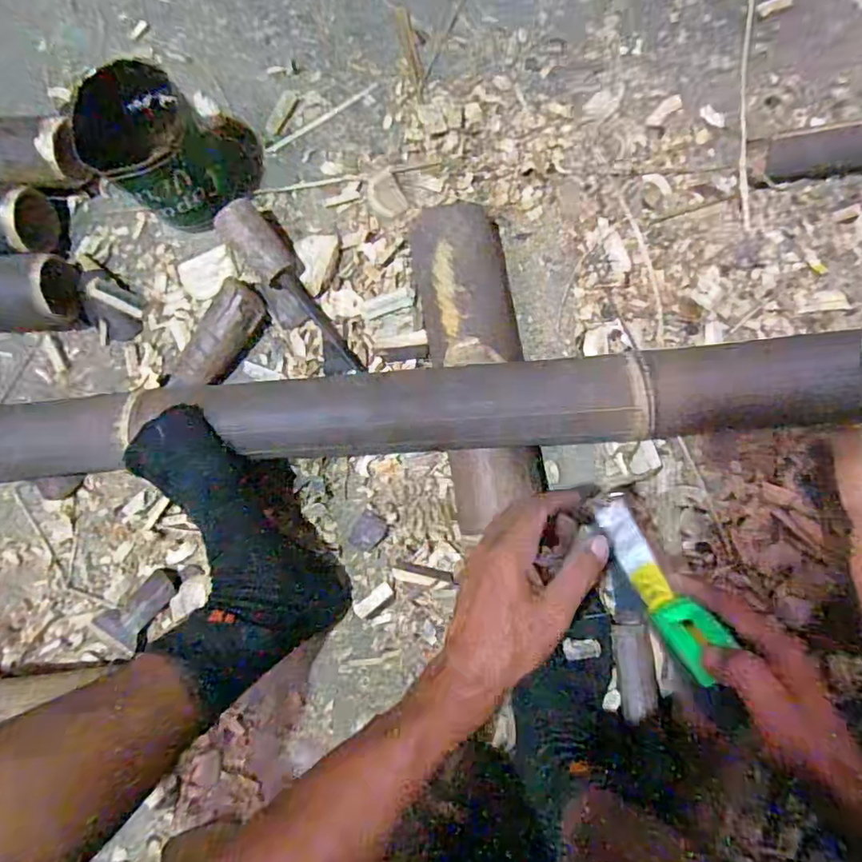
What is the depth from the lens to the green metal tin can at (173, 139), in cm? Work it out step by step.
Opposite edges: (83, 80), (251, 195)
Actual span across the line of sight ~ 19.1 cm
Apparent span = sqrt((251 - 83)**2 + (195 - 80)**2) = 204 px
Focal length ~ 580 px
Distance = focal length * actual span / apparent span = 580 * 19.1 / 204 = 54.3 cm
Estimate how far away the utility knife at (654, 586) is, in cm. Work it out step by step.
Opposite edges: (598, 499), (718, 648)
Actual span across the line of sight ~ 14.0 cm
Apparent span = sqrt((718 - 598)**2 + (648 - 499)**2) = 191 px
Distance = focal length * actual span / apparent span = 580 * 14.0 / 191 = 42.5 cm
